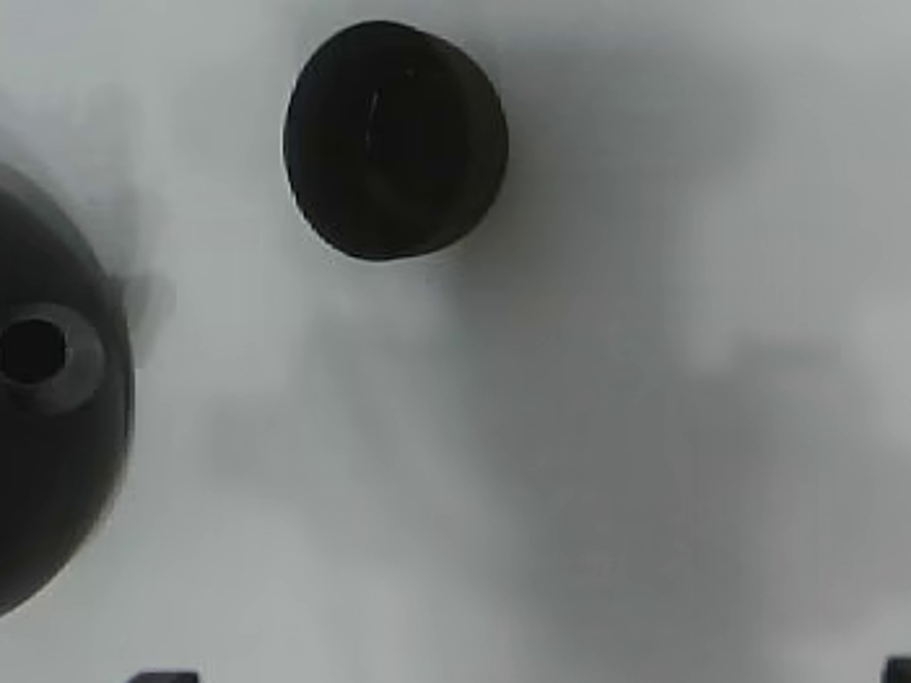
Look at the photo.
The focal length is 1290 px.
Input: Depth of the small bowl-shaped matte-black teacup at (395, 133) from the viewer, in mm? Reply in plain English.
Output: Along the camera's viewing axis, the small bowl-shaped matte-black teacup at (395, 133) is 289 mm out.
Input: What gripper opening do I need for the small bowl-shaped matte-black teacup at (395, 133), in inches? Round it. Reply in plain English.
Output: Edge to edge, the small bowl-shaped matte-black teacup at (395, 133) spans 2 in.
